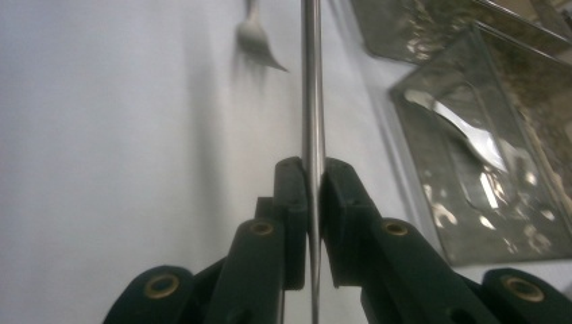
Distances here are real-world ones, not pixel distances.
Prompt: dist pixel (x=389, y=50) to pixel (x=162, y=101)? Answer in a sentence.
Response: As the crow flies, pixel (x=389, y=50) to pixel (x=162, y=101) is 19.7 cm.

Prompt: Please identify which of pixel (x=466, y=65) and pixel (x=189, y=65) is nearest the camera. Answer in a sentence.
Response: Between pixel (x=466, y=65) and pixel (x=189, y=65), the one that comes first in depth is pixel (x=189, y=65).

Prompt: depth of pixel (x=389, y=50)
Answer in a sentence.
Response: Relative to the camera, pixel (x=389, y=50) sits at a depth of 25.4 cm.

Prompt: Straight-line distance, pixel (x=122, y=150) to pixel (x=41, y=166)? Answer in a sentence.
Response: The distance of pixel (x=122, y=150) from pixel (x=41, y=166) is about 2.9 cm.

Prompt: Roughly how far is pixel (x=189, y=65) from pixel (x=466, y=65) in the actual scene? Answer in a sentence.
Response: A string stretched from pixel (x=189, y=65) to pixel (x=466, y=65) would measure 17.4 cm.

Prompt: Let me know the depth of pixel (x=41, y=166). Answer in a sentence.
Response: From the viewpoint of this photo, pixel (x=41, y=166) is 11.5 cm away.

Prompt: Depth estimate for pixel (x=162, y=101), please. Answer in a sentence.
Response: Pixel (x=162, y=101) appears at a camera distance of 14.9 cm.

